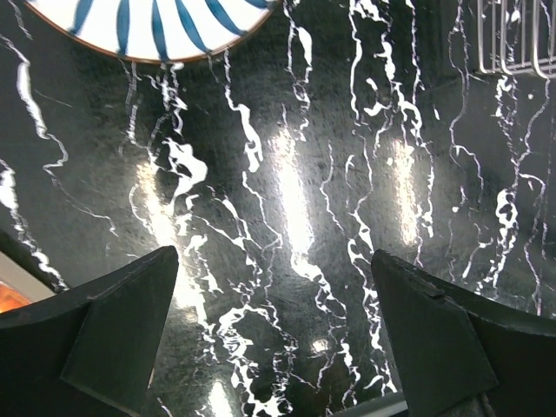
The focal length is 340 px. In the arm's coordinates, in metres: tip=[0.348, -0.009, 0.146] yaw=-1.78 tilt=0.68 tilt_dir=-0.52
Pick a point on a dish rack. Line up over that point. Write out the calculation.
Dish rack: at (516, 29)
Where the gripper would land: (236, 198)
Gap right in the picture ≈ 0.248 m
Gap up in the picture ≈ 0.146 m
Picture right, in the arm's axes = (cos(yaw), sin(yaw)) = (cos(-1.78), sin(-1.78)) = (-0.208, -0.978)
Picture up, in the arm's axes = (-sin(yaw), cos(yaw)) = (0.978, -0.208)
Move = gap right × picture right + gap up × picture up = 0.248 × (-0.208, -0.978) + 0.146 × (0.978, -0.208) = (0.091, -0.273) m
Target = tip + move = (0.348, -0.009) + (0.091, -0.273) = (0.439, -0.282) m
Length of the move = √(0.091² + (-0.273)²) = 0.288 m
Already lined up (within 0.02 m)? 0.288 ≥ 0.02, so no
